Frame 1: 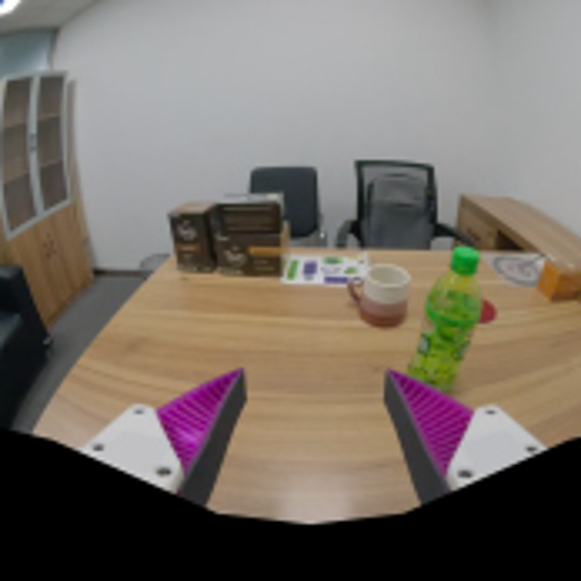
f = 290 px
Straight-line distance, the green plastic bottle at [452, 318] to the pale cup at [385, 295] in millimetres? Approx. 178 mm
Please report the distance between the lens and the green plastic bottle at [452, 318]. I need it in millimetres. Approx. 267 mm
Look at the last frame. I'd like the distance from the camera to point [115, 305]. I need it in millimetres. Approx. 1880 mm
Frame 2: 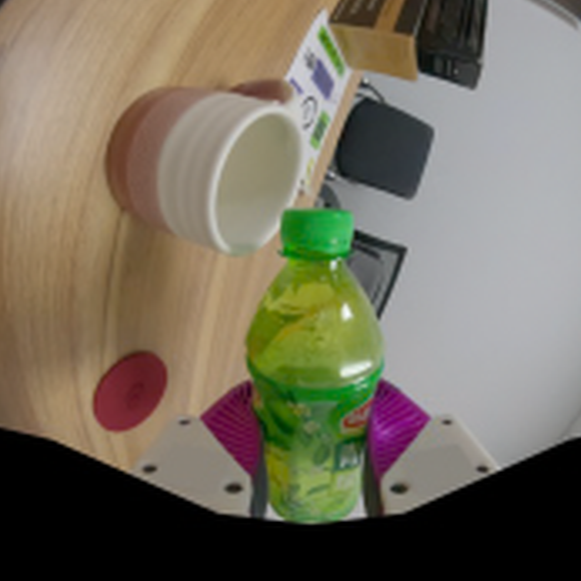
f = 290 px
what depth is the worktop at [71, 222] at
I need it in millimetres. Approx. 118 mm
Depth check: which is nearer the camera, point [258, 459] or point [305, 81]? Point [258, 459]
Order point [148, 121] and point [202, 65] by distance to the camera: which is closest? Point [148, 121]
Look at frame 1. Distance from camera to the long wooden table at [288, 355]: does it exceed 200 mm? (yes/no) Yes
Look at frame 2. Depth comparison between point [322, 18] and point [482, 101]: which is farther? Point [482, 101]
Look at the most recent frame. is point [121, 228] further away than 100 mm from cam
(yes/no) Yes
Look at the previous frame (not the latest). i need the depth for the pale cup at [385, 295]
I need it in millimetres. Approx. 443 mm
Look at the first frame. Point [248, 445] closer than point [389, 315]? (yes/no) Yes
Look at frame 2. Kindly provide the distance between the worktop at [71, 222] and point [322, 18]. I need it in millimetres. Approx. 292 mm
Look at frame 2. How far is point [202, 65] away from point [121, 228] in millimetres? Approx. 115 mm
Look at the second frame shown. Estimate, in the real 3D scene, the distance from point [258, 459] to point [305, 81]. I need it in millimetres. Approx. 307 mm
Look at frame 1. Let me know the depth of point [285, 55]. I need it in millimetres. Approx. 1308 mm
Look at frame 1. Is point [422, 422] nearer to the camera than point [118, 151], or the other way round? Point [422, 422]
